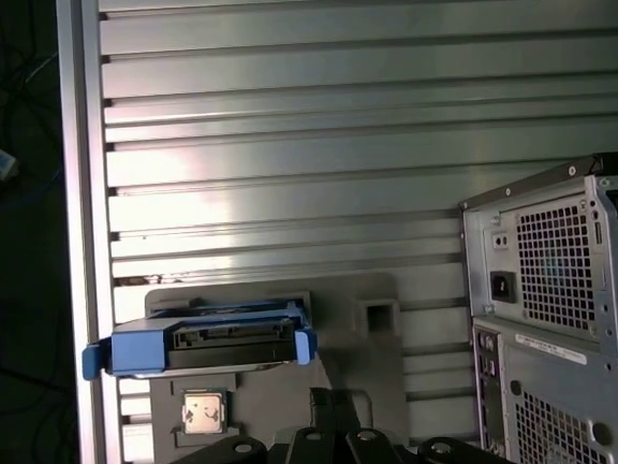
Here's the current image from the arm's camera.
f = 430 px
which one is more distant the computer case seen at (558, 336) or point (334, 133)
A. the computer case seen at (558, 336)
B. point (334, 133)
B

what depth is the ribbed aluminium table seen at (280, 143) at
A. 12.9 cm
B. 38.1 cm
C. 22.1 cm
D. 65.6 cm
B

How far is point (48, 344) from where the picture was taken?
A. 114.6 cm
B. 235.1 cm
A

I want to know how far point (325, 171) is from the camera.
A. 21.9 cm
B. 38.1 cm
B

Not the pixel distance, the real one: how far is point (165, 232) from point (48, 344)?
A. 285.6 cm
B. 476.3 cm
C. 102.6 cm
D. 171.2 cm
C

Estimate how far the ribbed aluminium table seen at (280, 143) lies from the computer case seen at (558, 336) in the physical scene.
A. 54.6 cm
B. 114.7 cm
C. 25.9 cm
C

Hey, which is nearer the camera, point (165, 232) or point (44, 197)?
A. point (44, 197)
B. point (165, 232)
B

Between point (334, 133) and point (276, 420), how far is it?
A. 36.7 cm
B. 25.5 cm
B

